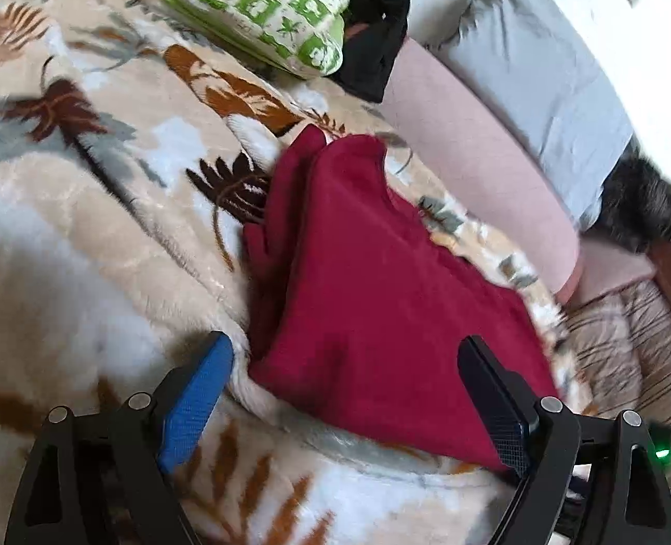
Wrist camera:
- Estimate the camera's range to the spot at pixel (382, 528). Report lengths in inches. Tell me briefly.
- In camera coordinates, the spot at pixel (382, 528) has a depth of 4.6 inches.
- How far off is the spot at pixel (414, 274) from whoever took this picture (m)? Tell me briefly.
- Seen from the camera, the spot at pixel (414, 274) lies at a depth of 0.229 metres.
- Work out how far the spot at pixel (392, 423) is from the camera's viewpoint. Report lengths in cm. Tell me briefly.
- Along the camera's viewing axis, the spot at pixel (392, 423) is 14.6 centimetres out.
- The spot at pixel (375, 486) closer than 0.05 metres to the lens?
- No.
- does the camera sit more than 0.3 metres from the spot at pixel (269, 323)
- No.
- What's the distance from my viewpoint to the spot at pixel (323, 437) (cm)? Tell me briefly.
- The estimated depth of the spot at pixel (323, 437) from the camera is 12.8 centimetres.
